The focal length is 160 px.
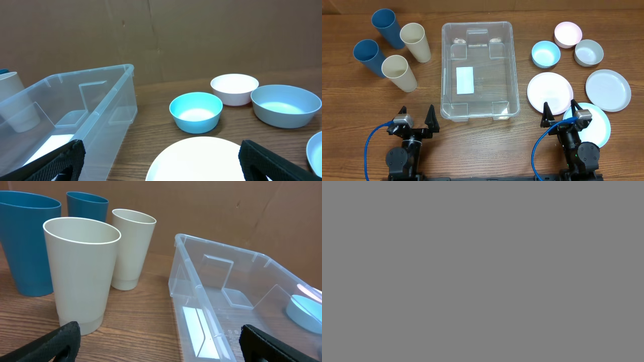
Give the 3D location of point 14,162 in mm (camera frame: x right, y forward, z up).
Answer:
(-310, 346, -155)

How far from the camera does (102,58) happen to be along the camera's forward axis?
2.087 ft

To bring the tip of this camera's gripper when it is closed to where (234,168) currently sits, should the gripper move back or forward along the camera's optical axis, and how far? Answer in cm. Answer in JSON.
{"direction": "forward", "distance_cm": 17.3}

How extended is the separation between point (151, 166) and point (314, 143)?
27.7cm

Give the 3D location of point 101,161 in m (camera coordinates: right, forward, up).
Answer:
(-0.097, 0.271, -0.119)

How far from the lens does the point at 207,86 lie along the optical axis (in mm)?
542

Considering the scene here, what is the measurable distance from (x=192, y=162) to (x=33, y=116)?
398mm

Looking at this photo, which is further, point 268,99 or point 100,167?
point 268,99

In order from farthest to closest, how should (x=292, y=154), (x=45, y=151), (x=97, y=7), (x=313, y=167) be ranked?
(x=97, y=7)
(x=45, y=151)
(x=292, y=154)
(x=313, y=167)

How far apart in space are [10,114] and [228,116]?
1.629 feet

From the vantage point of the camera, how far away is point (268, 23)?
50.5 centimetres

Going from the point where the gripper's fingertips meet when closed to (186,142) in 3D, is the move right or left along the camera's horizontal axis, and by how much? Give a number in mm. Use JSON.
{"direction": "right", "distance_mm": 51}

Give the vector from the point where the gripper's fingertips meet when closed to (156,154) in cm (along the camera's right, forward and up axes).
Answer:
(-0.6, 23.0, -9.4)

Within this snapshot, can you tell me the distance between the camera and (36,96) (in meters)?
0.42

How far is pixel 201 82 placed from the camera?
57.8cm

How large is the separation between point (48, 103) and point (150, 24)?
398mm

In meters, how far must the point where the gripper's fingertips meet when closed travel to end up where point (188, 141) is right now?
0.24

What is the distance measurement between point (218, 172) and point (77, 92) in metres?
0.43

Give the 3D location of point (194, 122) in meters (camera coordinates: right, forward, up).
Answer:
(0.071, 0.329, -0.066)

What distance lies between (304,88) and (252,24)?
0.778 ft

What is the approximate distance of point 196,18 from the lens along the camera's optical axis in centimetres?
52.8

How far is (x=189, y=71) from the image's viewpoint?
0.61 meters

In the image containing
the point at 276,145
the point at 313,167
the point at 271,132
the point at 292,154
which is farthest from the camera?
the point at 271,132

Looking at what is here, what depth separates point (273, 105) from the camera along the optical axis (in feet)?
1.29

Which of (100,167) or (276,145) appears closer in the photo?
(100,167)

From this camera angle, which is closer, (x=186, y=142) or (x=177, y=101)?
(x=186, y=142)

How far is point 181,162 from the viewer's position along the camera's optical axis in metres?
0.29
